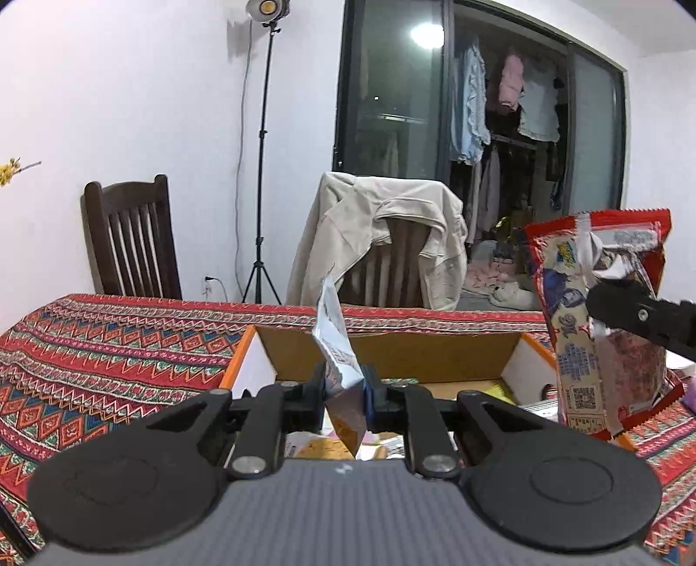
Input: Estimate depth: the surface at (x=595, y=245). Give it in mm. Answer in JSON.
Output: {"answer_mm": 136}
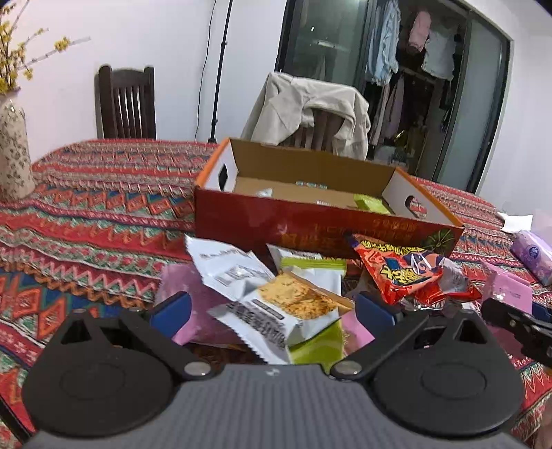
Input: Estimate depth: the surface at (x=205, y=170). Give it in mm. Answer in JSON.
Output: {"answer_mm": 270}
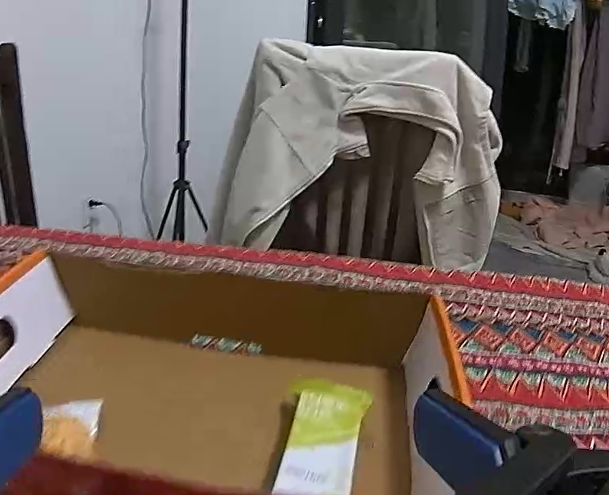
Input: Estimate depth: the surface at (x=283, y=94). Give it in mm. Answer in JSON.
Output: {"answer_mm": 1128}
